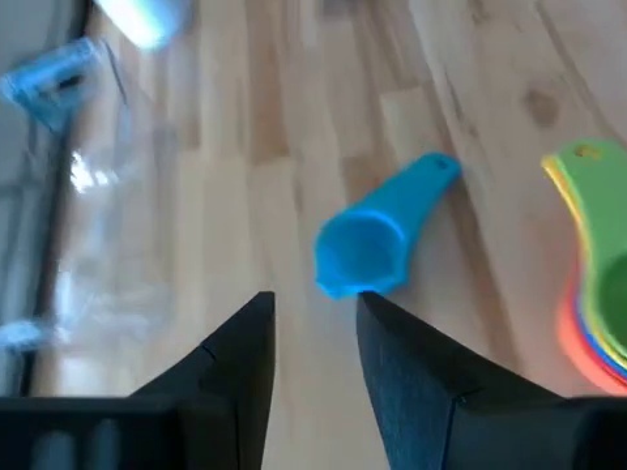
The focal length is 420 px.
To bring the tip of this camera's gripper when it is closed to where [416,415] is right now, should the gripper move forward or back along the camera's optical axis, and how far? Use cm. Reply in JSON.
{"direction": "back", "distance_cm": 3.7}

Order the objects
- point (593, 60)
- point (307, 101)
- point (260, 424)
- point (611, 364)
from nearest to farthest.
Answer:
1. point (260, 424)
2. point (611, 364)
3. point (593, 60)
4. point (307, 101)

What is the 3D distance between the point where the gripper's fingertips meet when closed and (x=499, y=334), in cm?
20.4

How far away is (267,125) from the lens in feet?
1.314

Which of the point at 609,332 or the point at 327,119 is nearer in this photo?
the point at 609,332

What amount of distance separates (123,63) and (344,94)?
0.312 metres

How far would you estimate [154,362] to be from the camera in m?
0.344

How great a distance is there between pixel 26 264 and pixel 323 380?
0.336m

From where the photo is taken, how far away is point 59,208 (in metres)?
0.453

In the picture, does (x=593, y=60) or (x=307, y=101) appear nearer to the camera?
(x=593, y=60)

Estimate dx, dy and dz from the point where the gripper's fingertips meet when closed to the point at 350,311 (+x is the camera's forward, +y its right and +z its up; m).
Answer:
(0.199, 0.024, -0.035)

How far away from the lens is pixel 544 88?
12.80 inches

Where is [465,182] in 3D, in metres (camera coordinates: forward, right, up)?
(0.317, 0.110, 0.039)

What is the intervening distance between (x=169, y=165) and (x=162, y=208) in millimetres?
49

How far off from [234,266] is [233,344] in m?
0.285

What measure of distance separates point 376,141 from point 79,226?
319 millimetres

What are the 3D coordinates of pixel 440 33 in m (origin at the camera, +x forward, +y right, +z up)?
(0.375, 0.109, 0.175)

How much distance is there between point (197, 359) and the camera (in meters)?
0.068

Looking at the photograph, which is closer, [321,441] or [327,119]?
[321,441]

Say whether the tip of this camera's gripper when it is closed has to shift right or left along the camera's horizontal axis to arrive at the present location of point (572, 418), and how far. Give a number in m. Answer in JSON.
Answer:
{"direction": "right", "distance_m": 0.022}

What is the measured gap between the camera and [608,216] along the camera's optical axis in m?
0.220

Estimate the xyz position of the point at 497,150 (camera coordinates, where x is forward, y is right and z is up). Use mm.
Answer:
(319, 133, 61)

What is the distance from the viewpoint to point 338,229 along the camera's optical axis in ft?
0.965

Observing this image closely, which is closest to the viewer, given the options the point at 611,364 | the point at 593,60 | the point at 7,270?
the point at 611,364

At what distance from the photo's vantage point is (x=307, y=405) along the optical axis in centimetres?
29.3

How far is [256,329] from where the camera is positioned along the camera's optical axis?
0.081 meters

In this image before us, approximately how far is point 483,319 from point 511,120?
0.494ft
